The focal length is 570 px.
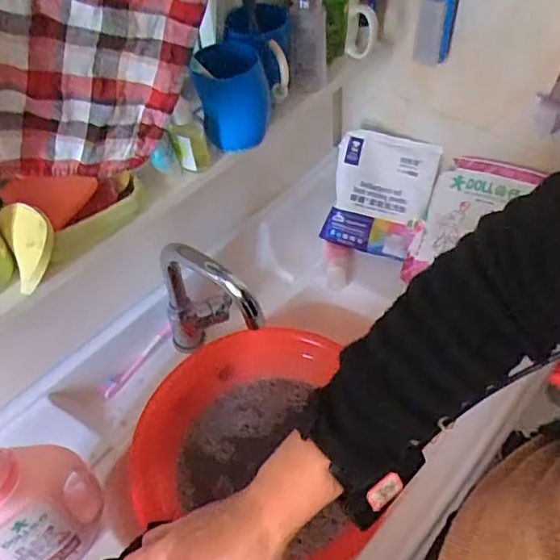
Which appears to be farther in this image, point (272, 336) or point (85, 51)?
point (272, 336)

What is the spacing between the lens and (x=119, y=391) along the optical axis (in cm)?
81.4

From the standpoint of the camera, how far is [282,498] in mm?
382

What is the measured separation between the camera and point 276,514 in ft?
1.253

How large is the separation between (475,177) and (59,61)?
0.618 metres

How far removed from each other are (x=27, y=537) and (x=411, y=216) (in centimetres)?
69.5

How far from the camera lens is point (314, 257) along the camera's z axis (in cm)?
95.7

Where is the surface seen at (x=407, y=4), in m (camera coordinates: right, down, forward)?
(0.162, -0.350, 0.728)

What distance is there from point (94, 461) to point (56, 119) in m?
0.482

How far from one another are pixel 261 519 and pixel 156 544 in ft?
0.290

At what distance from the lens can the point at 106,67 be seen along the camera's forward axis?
424 millimetres

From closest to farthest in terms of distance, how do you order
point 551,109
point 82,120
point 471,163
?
point 82,120 < point 551,109 < point 471,163

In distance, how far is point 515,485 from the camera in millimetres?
374

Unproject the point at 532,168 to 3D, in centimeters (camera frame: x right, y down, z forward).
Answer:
(34.5, -15.3, 78.5)

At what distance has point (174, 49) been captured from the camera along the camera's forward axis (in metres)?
0.423

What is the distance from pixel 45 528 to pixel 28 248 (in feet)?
0.957

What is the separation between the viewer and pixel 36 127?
43.4 cm

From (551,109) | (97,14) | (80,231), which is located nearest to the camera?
(97,14)

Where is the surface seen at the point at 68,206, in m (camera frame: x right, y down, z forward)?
(-0.196, -0.068, 0.529)

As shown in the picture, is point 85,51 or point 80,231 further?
point 80,231

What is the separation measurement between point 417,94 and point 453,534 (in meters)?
0.633

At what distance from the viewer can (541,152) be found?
0.755m

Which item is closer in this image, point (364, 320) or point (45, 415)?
point (45, 415)
